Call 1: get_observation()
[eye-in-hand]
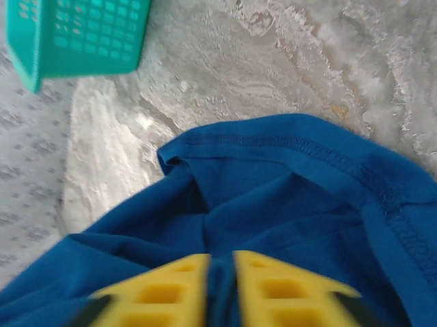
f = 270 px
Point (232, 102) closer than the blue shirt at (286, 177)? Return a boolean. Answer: false
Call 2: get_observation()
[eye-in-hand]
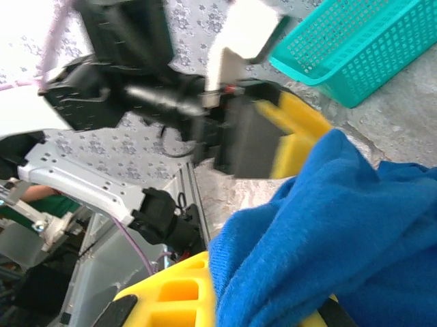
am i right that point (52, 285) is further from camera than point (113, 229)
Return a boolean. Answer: true
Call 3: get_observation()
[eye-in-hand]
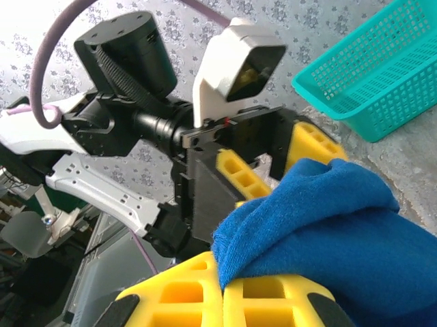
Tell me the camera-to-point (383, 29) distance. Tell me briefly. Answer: Close to 0.573 meters.
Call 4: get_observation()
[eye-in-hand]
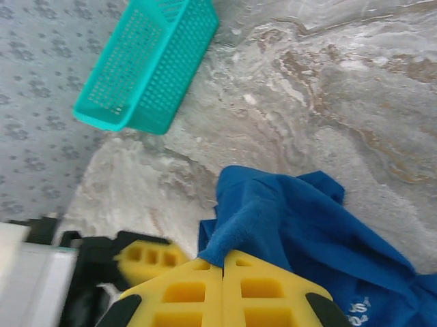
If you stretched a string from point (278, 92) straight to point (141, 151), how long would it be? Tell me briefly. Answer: Somewhere around 0.318 meters.
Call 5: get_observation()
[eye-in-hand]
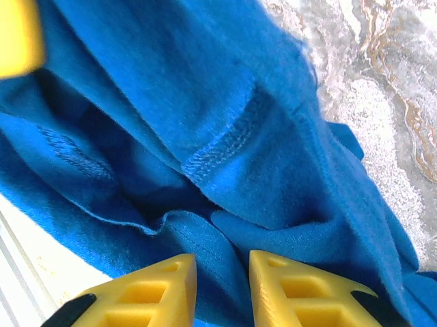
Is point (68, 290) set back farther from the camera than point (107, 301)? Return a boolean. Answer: true
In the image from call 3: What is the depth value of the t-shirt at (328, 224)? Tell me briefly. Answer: About 0.086 meters from the camera.
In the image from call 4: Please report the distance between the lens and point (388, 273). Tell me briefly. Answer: 0.220 meters from the camera.
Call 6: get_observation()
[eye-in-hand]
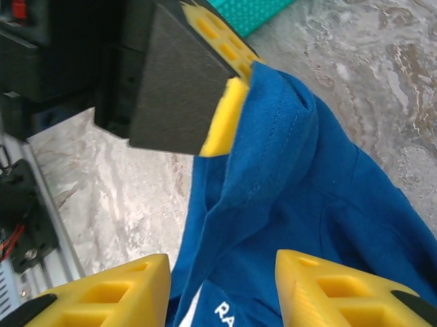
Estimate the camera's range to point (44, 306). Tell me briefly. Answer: I'd estimate 0.060 meters.
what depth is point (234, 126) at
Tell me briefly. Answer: Estimated at 0.100 meters.
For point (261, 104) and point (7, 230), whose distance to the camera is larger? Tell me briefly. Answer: The farther one is point (7, 230).
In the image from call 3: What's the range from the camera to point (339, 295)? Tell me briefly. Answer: Somewhere near 0.080 meters.
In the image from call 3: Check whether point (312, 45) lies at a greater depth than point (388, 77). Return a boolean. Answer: true
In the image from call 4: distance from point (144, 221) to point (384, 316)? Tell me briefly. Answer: They're about 0.385 meters apart.
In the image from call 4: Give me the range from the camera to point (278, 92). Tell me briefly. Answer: The camera is 0.406 meters from point (278, 92).
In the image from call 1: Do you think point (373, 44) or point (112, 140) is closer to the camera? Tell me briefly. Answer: It looks like point (373, 44) is nearer.
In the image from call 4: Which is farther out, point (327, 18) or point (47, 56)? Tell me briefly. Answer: Point (47, 56), by depth.
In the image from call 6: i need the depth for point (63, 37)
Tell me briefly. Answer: Maybe 0.082 meters.
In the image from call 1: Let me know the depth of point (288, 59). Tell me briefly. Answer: The camera is 0.166 meters from point (288, 59).
